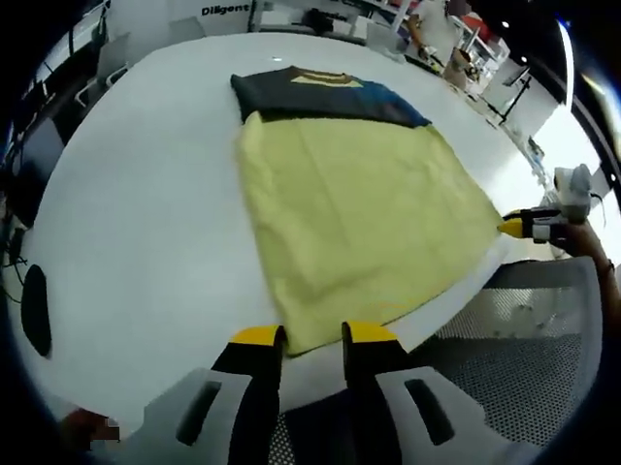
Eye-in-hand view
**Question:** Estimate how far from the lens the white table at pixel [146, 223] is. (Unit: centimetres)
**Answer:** Its depth is about 12.8 centimetres.

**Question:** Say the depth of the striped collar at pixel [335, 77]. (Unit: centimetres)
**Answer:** About 33.2 centimetres.

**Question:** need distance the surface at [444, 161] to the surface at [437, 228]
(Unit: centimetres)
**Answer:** Estimated: 15.6 centimetres.

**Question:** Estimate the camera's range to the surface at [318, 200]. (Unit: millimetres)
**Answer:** Its depth is about 173 millimetres.

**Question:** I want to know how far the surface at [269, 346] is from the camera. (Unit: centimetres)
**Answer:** Maybe 8.4 centimetres.

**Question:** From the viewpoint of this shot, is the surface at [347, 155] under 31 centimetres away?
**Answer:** Yep

